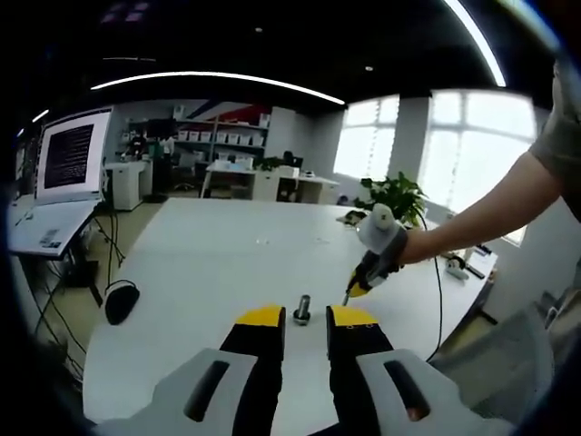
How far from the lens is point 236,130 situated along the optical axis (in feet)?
16.119

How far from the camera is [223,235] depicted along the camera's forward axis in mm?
667

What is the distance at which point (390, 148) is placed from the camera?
2.979m

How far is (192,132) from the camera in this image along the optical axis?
4370 millimetres

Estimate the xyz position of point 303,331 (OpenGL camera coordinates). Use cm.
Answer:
(-0.2, -21.6, -33.5)

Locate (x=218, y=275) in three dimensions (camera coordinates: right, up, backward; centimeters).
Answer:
(-22.2, -13.9, -44.4)

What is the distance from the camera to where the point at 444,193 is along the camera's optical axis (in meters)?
2.079

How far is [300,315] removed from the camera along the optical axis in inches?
13.71

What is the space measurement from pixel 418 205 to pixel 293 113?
565.7cm

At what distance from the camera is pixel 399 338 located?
0.329m

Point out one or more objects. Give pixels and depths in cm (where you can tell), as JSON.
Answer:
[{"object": "laptop", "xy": [59, 177]}, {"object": "computer mouse", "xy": [122, 301]}, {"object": "potted plant", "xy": [396, 195], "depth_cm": 97.3}]

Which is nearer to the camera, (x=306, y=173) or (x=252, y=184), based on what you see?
(x=252, y=184)

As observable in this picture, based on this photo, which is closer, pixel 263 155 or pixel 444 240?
pixel 444 240

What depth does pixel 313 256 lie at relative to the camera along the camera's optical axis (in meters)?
0.650

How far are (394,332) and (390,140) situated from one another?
3445 mm

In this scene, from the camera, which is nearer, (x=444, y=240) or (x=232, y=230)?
(x=444, y=240)

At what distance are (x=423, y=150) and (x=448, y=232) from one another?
2.754 m

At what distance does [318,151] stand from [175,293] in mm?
5530
